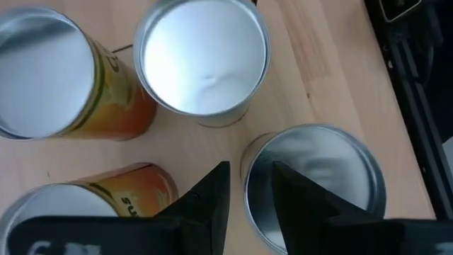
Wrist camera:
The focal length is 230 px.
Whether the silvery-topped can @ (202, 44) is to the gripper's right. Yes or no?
no
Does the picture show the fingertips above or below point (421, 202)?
In the picture, the fingertips are above point (421, 202).
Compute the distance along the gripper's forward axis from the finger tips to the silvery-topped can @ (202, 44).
I'd say 2.9 cm.
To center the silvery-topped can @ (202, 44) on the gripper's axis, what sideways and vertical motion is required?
You'd move 2.4 cm left and 5.6 cm up.
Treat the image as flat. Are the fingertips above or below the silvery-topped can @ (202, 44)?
The fingertips appear below the silvery-topped can @ (202, 44) in the image.
